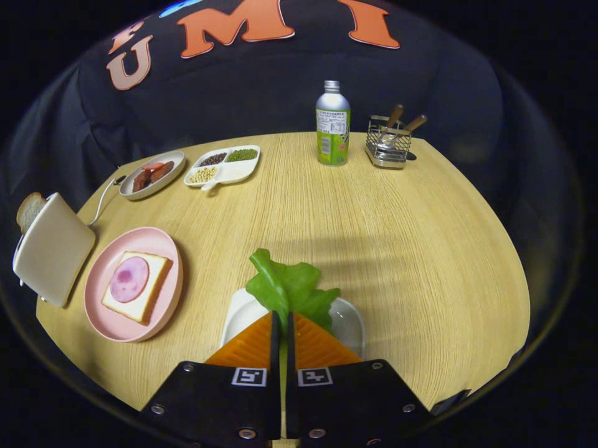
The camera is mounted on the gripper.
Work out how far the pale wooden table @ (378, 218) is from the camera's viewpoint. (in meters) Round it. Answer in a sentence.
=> The camera is separated from the pale wooden table @ (378, 218) by 0.28 meters.
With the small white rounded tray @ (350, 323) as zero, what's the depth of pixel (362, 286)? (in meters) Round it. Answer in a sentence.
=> Relative to the camera, pixel (362, 286) is deeper than the small white rounded tray @ (350, 323) by 0.04 meters.
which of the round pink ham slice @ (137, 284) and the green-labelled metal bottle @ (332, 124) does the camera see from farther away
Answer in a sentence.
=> Of the round pink ham slice @ (137, 284) and the green-labelled metal bottle @ (332, 124), the one sitting further away is the green-labelled metal bottle.
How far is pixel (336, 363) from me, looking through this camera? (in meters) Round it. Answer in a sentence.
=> From the viewpoint of this photo, pixel (336, 363) is 0.07 meters away.
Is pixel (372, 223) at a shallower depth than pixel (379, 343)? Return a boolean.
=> false
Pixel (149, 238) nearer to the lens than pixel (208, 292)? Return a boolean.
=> false
